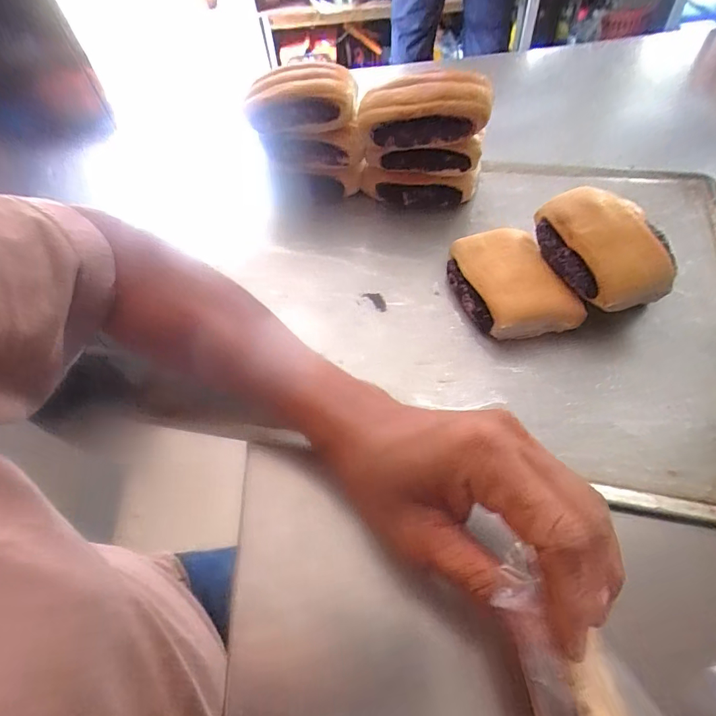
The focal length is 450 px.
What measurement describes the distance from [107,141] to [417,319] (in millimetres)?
611

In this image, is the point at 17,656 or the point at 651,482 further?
the point at 651,482

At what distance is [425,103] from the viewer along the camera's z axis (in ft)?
1.369

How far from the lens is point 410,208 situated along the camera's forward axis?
476 mm

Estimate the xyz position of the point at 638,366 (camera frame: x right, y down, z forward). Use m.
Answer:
(0.216, 0.007, 0.348)

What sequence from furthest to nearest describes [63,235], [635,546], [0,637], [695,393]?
1. [635,546]
2. [695,393]
3. [63,235]
4. [0,637]

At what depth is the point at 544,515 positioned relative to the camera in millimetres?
167

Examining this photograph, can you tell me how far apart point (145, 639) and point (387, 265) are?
13.31 inches

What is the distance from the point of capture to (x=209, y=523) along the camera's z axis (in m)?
0.627

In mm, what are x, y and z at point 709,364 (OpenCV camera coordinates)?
(266, 5, 341)

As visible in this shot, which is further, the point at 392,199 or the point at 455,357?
the point at 392,199

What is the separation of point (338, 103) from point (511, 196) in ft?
0.670

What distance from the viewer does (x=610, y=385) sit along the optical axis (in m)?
0.340

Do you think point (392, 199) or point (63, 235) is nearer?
point (63, 235)

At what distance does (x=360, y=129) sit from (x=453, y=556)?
1.323 feet

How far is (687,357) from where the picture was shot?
1.135 ft

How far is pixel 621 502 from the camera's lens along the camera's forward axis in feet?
0.943

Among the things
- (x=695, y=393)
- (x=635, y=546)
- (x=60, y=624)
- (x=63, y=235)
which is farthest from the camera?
(x=635, y=546)

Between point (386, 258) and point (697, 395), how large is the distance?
10.83 inches

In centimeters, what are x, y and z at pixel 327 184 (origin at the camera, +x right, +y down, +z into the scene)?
(-3.3, -18.9, 48.9)

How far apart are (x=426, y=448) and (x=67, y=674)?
0.170 meters

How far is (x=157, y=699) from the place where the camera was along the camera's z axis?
23.2cm

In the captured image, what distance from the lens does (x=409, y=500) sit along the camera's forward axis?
0.648 feet
